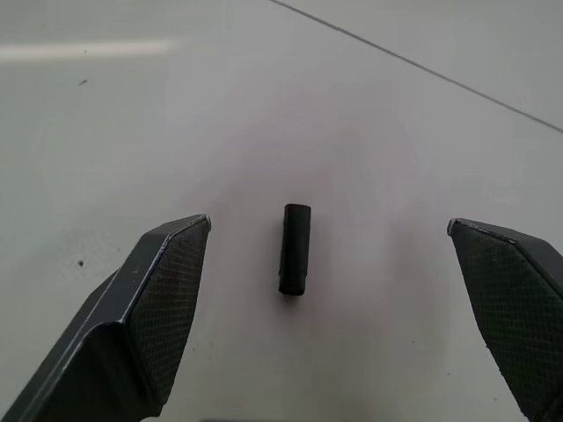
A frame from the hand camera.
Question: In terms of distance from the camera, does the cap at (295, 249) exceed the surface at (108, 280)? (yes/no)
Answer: Yes

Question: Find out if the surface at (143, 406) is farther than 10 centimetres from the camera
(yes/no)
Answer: No

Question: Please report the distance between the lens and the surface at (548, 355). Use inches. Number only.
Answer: 2.5

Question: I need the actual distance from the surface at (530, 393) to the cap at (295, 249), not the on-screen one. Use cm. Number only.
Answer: 7.5

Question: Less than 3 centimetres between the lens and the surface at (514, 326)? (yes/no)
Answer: No

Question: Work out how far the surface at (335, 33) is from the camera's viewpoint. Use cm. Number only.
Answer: 21.4

